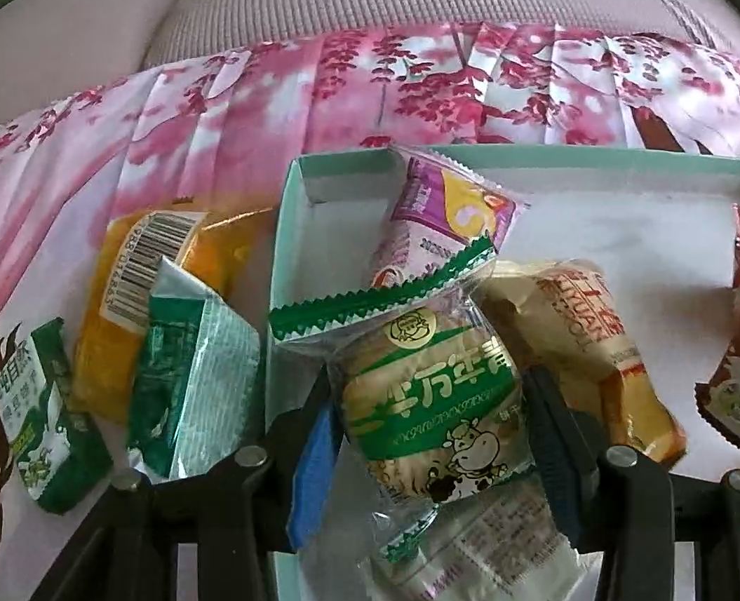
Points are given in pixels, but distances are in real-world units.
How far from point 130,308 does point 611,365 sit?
15.3 cm

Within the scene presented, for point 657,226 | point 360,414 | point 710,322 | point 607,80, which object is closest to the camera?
point 360,414

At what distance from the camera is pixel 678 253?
0.17 metres

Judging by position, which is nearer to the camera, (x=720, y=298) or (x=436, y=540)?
(x=436, y=540)

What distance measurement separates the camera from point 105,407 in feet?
0.43

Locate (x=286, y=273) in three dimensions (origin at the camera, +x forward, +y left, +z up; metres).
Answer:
(0.165, 0.032, 0.010)

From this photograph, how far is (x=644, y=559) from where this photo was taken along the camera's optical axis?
0.05 m

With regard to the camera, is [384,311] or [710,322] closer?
[384,311]

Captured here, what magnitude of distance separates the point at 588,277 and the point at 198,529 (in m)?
0.14

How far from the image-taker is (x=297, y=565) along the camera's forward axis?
5.03 inches

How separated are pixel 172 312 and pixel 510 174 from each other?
0.502 feet

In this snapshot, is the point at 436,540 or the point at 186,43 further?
the point at 186,43

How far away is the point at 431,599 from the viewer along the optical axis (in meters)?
0.11

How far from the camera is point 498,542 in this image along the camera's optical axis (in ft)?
0.38

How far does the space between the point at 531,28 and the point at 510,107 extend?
115 mm

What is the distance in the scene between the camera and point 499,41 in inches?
9.99

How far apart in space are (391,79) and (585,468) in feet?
0.78

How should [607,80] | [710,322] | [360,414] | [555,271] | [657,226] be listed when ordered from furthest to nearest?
1. [607,80]
2. [657,226]
3. [710,322]
4. [555,271]
5. [360,414]

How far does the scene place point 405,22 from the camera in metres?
0.28

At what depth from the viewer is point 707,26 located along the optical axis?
30.2 cm

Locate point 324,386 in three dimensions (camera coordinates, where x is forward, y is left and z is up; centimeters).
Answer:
(10.9, 1.2, -2.2)

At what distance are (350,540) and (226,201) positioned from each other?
0.16 m

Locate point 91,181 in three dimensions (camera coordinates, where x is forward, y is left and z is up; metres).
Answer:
(0.218, 0.175, 0.067)
